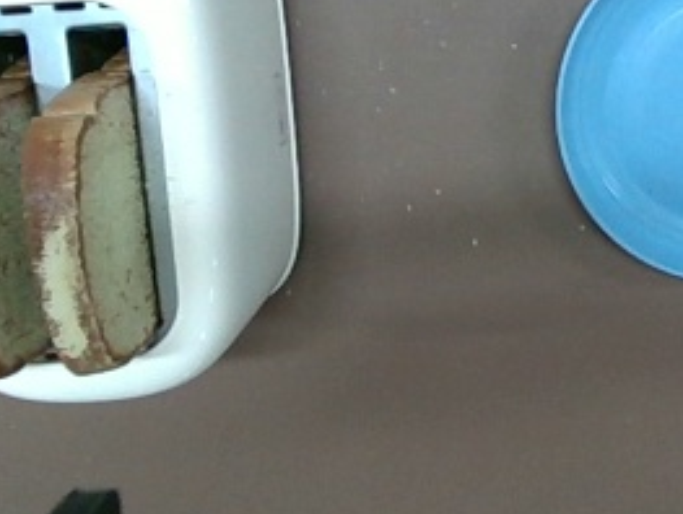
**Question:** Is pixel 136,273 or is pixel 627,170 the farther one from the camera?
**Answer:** pixel 627,170

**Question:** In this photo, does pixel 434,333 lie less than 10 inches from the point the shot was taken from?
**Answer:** no

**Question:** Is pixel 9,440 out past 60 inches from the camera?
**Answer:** no

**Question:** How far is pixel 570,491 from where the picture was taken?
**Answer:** 24.1 inches

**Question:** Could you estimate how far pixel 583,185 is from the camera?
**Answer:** 21.3 inches

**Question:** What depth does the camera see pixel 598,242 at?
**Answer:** 22.5 inches

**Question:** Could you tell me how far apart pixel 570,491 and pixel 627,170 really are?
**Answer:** 7.9 inches

